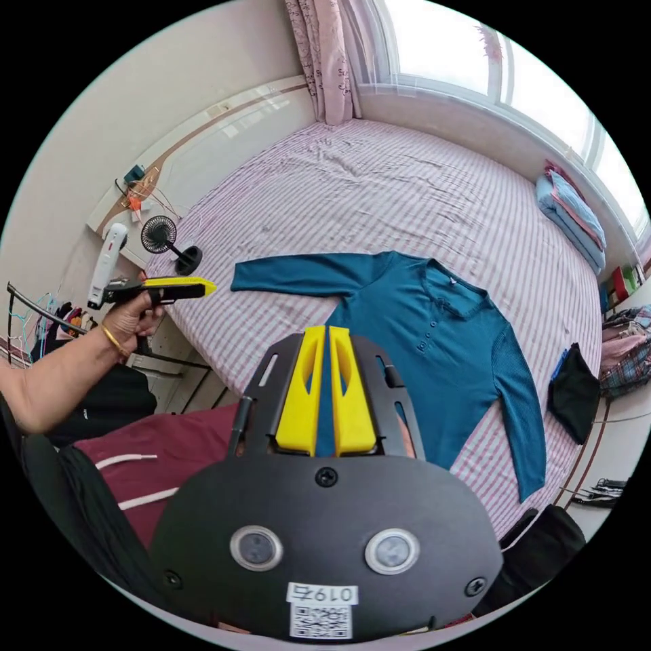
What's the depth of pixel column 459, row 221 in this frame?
Looking through the camera, pixel column 459, row 221 is about 60.8 centimetres away.
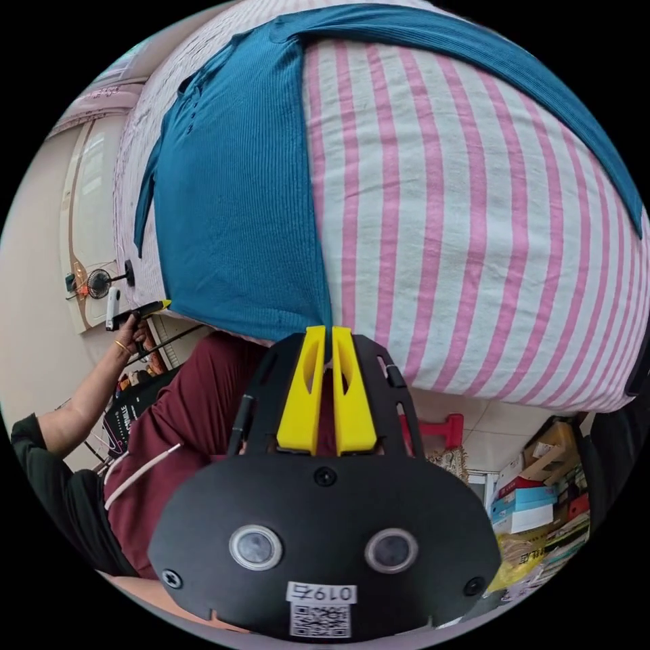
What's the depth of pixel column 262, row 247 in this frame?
Looking through the camera, pixel column 262, row 247 is about 21.7 centimetres away.
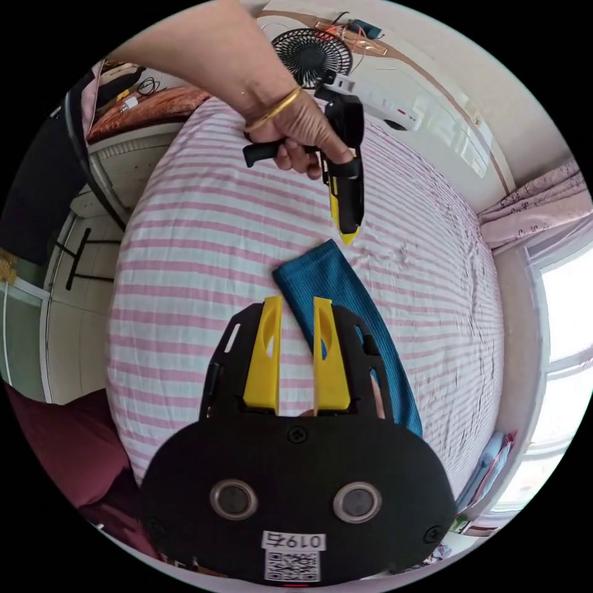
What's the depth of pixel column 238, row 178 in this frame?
Looking through the camera, pixel column 238, row 178 is about 28.2 centimetres away.
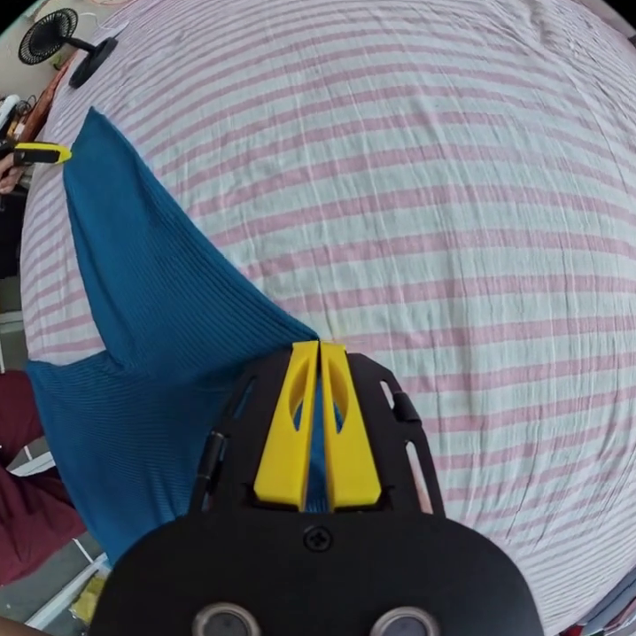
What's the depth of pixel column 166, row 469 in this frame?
Looking through the camera, pixel column 166, row 469 is about 23.1 centimetres away.
